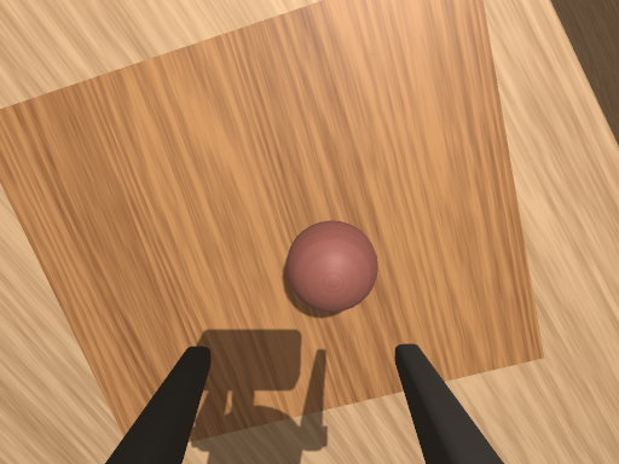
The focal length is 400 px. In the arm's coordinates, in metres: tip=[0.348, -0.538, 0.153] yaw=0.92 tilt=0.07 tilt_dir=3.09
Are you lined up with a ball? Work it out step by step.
Ball: pixel (331, 266)
Where the gripper would land: (310, 249)
Error right in the image ≈ 0.012 m
Error up in the image ≈ -0.007 m
Image right, in the arm's axes = (cos(yaw), sin(yaw)) = (cos(0.92), sin(0.92)) = (0.606, 0.796)
Image up, in the arm's axes = (-sin(yaw), cos(yaw)) = (-0.796, 0.606)
Move = error right · image right + error up · image up = 0.012 · (0.606, 0.796) + (-0.007) · (-0.796, 0.606) = (0.013, 0.005) m
Target = tip + move = (0.348, -0.538) + (0.013, 0.005) = (0.361, -0.533) m
Length of the move = √(0.013² + 0.005²) = 0.014 m
Lined up (within 0.02 m)? 0.014 < 0.02, so yes
